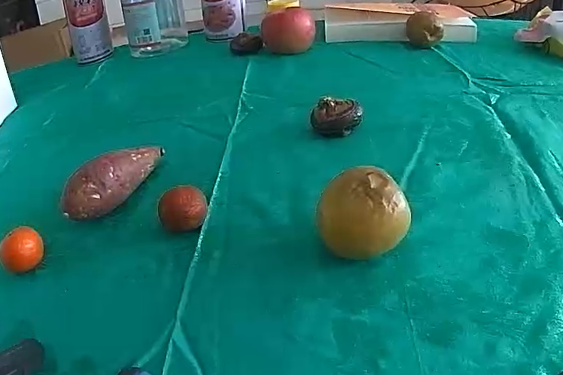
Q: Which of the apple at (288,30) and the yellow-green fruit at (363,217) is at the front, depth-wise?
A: The yellow-green fruit
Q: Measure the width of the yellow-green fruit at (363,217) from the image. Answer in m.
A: 0.049 m
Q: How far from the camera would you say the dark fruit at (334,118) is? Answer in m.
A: 0.359 m
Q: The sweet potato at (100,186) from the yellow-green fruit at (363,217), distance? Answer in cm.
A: 18.2 cm
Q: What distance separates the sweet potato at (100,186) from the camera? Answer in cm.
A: 27.9 cm
